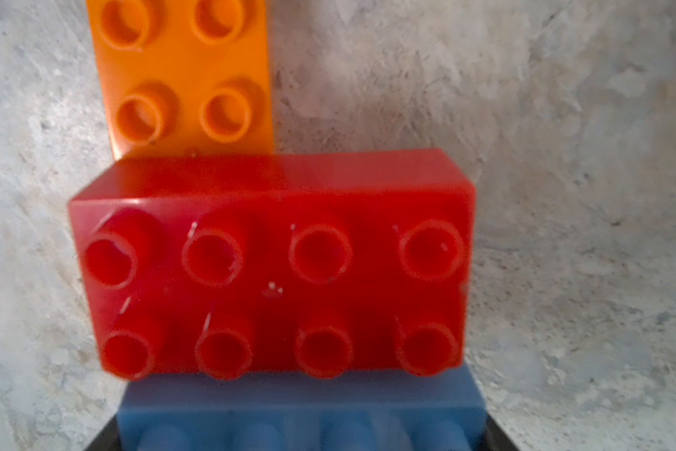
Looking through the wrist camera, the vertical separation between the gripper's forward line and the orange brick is 7.3 cm up.
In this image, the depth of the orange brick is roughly 7.9 cm.
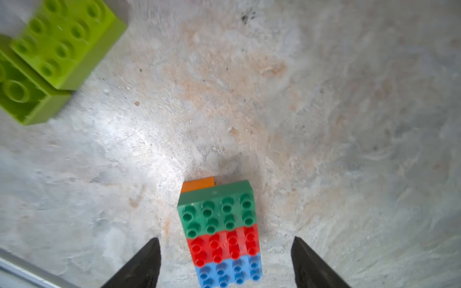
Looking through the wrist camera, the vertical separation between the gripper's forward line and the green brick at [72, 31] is 10.7 cm up.
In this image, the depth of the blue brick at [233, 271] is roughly 15.6 cm.
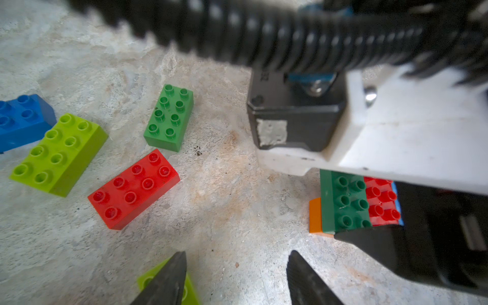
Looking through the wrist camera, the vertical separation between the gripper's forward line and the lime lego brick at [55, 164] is 2.5 cm up.
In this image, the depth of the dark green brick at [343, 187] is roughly 14.7 cm.
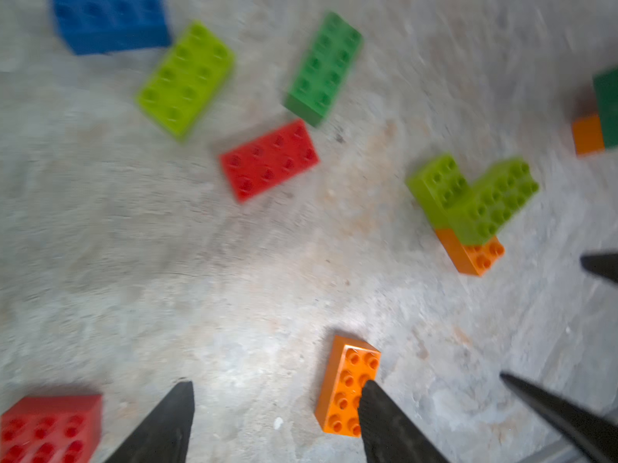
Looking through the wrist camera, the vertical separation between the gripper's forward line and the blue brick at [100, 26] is 12.5 cm up.
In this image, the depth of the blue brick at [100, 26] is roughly 15.1 cm.
